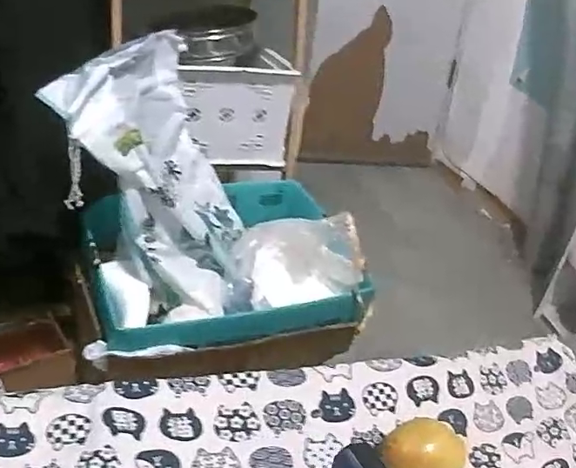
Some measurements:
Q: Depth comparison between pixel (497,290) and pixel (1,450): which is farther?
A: pixel (497,290)
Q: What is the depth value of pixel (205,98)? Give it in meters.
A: 0.785
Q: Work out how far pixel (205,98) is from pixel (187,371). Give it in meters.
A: 0.405
